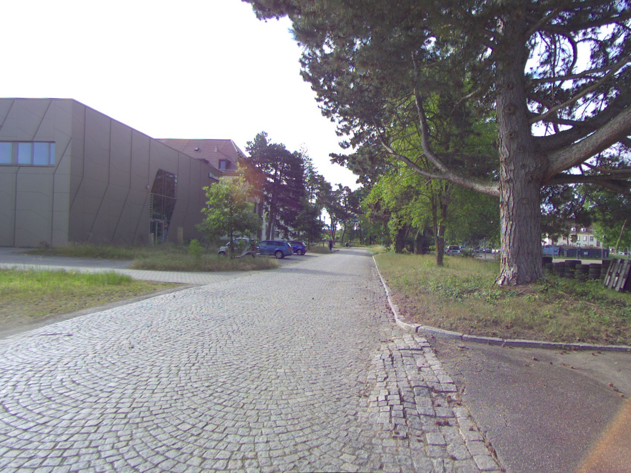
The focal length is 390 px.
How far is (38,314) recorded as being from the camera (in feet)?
23.6

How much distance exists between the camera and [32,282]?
35.5ft

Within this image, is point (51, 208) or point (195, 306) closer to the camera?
point (195, 306)

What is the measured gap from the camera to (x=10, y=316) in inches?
272

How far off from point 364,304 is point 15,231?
28.6 metres

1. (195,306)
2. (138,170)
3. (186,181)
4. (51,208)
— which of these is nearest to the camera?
(195,306)

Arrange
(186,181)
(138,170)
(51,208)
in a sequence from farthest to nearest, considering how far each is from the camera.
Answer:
(186,181), (138,170), (51,208)

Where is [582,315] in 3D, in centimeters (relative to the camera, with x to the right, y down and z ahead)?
(470, 133, 657)

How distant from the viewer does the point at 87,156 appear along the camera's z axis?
29.3 meters

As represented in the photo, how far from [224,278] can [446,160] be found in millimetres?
10031

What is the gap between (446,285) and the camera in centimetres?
1086

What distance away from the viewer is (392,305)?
8.64 m

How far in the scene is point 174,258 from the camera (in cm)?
1781

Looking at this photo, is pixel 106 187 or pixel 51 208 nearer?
pixel 51 208

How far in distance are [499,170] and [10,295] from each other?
11.8 meters

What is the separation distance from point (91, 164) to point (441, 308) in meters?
30.0

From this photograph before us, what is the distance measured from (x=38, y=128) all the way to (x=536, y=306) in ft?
105

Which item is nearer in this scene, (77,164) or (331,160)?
(77,164)

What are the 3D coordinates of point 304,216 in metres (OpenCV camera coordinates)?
(-1.48, -2.69, 54.14)

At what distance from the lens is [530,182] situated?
9079mm

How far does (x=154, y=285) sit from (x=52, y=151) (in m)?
21.8

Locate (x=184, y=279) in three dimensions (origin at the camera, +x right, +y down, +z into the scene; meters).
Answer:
(-4.38, 1.40, 13.30)

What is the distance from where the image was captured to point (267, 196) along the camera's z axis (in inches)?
2778
